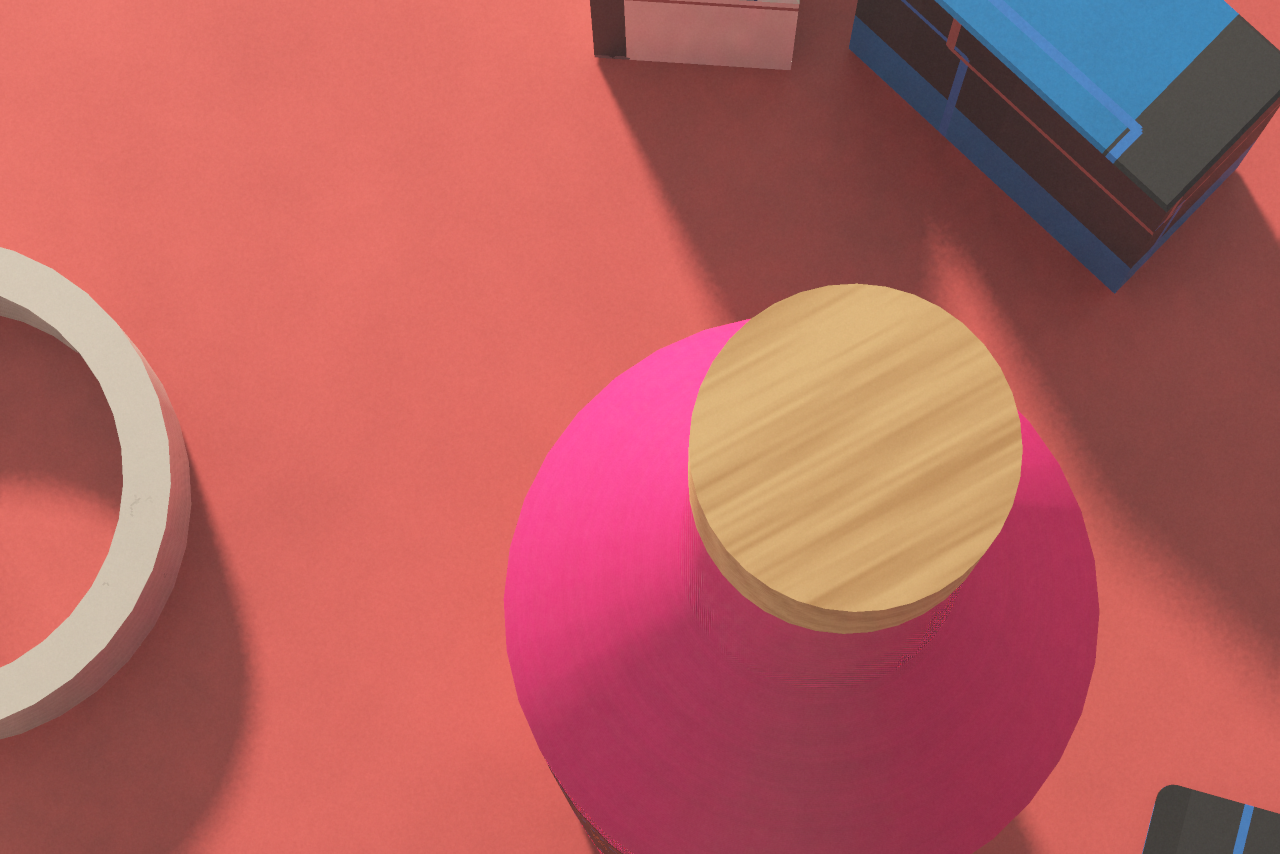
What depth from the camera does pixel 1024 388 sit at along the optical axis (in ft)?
1.894

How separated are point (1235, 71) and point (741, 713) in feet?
0.743

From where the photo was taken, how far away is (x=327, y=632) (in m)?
0.570

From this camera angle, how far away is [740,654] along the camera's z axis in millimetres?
323

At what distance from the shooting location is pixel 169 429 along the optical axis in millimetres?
559

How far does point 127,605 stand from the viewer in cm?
54.7

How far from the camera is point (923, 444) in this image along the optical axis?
0.270 m

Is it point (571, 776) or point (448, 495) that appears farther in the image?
point (448, 495)

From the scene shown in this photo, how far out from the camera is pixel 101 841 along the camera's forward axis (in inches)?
22.18

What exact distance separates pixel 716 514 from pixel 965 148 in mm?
323

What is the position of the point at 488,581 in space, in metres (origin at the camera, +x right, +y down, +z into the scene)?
(-0.029, 0.029, 0.572)

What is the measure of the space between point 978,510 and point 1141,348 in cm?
31.8

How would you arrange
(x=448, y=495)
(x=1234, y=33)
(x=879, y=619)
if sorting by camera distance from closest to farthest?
(x=879, y=619)
(x=1234, y=33)
(x=448, y=495)

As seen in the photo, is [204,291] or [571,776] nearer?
[571,776]

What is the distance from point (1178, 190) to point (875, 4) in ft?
0.234

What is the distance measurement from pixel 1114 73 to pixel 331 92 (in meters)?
0.158

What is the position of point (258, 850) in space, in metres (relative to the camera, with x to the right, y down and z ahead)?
(-0.072, 0.079, 0.563)

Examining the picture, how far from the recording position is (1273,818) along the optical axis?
56.1 centimetres

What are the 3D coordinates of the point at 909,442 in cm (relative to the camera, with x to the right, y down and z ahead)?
(2.4, 0.1, 27.0)

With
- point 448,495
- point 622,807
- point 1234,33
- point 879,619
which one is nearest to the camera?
point 879,619

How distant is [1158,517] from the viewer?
1.878ft

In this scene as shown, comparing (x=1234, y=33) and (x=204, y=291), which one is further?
(x=204, y=291)

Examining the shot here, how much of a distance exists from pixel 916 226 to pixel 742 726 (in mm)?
257
